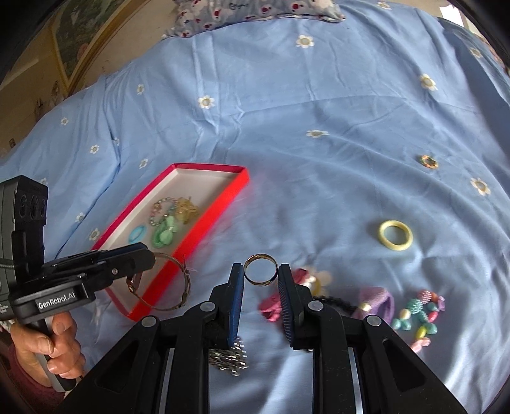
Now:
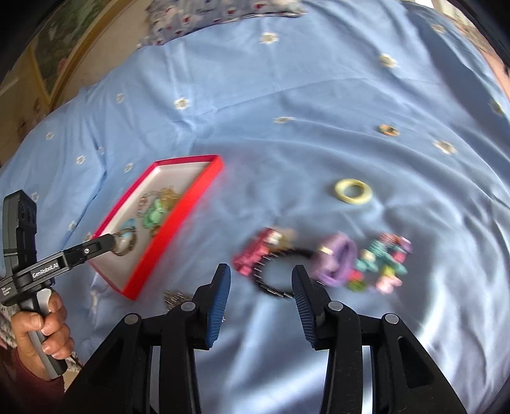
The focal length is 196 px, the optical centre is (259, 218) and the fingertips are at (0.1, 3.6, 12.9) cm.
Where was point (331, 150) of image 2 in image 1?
[371, 179]
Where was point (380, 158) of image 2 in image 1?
[421, 197]
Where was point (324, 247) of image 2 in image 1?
[365, 304]
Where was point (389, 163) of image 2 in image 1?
[430, 204]
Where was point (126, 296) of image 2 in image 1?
[133, 318]
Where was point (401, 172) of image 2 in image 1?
[442, 216]
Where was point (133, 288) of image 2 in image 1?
[142, 313]
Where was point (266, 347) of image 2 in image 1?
[292, 402]
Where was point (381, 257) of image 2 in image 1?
[415, 315]
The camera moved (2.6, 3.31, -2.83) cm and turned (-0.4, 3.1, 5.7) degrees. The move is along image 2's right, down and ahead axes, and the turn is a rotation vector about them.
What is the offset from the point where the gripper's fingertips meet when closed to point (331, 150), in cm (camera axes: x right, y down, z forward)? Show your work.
In image 1: (371, 179)
Lens distortion: too large to triangulate
Depth ≈ 25.9 cm
Right of the camera ≈ 10.4 cm
Down from the camera ≈ -9.9 cm
Offset = (right, down, depth) - fingertips = (10.4, -9.9, 25.9) - (0.1, 3.6, 12.9) = (10.3, -13.5, 13.0) cm
Would closing now pinch that exact spot? no
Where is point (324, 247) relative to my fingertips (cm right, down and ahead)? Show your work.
In image 1: (365, 304)
Lens distortion: too large to triangulate
Depth ≈ 15.9 cm
Right of the camera ≈ 5.5 cm
Down from the camera ≈ 2.5 cm
Offset = (right, down, depth) - fingertips = (5.5, 2.5, 15.9) - (0.1, 3.6, 12.9) = (5.4, -1.1, 3.0) cm
Would closing now pinch that exact spot? no
